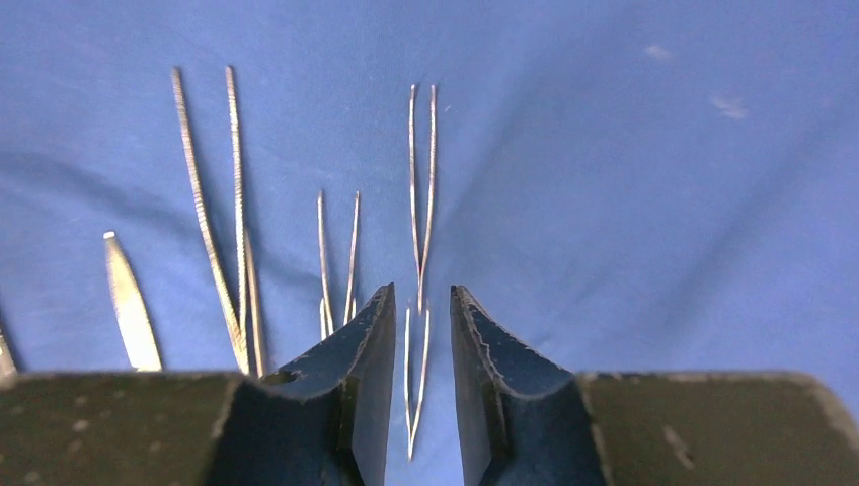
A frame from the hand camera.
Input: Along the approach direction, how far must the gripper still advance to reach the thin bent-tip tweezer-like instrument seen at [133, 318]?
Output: 1.5 cm
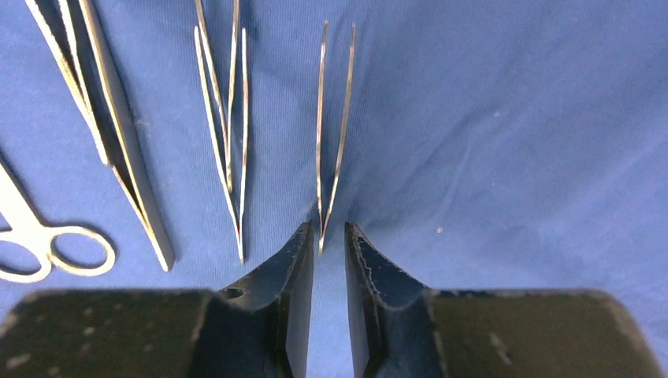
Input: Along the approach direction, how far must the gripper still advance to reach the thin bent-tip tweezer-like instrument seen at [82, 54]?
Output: 1.6 cm
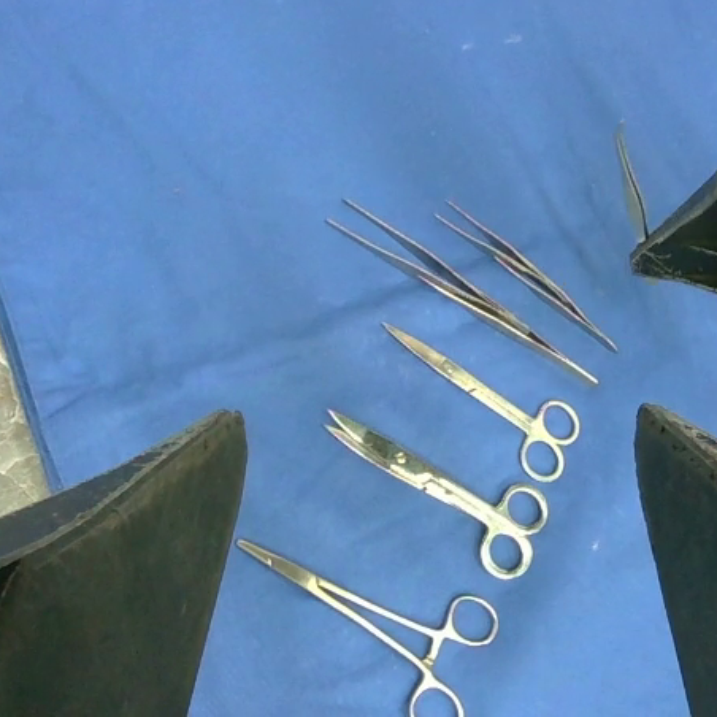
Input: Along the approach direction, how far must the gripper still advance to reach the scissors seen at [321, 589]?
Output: 3.8 cm
